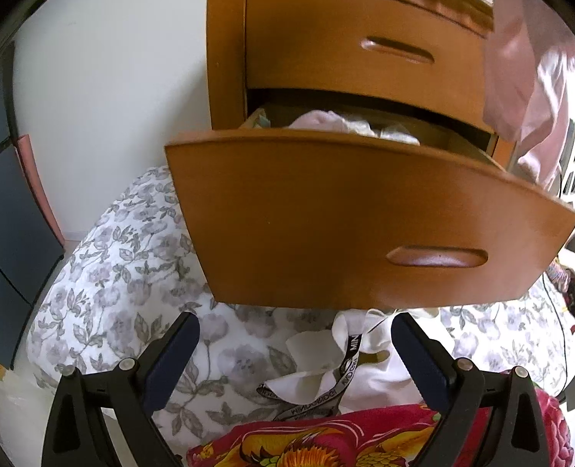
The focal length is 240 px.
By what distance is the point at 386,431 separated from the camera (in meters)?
0.123

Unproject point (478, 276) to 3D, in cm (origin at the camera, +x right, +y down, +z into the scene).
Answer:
(17.5, 3.7, 16.1)

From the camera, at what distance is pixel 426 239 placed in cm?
13.9

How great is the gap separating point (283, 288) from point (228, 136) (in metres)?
0.121

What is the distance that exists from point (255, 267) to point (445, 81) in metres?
0.330

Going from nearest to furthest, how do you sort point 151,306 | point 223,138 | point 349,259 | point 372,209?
point 223,138
point 372,209
point 349,259
point 151,306

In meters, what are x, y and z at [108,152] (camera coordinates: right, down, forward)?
(-0.709, -0.335, 0.693)

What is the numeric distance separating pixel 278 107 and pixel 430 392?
40.7cm

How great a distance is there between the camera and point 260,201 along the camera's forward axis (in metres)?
0.130

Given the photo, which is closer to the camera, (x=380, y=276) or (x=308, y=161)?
(x=308, y=161)

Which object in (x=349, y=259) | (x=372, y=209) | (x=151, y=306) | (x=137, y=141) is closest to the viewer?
(x=372, y=209)

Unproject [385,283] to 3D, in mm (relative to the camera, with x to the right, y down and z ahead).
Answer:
(78, 38, 171)

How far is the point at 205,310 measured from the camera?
12.76 inches

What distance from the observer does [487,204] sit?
0.114 metres

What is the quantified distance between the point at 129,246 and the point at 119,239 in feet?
0.178

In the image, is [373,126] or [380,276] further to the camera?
[373,126]

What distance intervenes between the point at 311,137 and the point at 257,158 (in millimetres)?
28

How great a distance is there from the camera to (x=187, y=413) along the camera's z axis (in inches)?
8.14

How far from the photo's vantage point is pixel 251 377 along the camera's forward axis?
0.830 feet

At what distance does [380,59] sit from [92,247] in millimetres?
660

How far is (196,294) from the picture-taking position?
346 mm

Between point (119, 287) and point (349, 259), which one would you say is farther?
point (119, 287)

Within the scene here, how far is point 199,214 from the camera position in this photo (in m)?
0.137
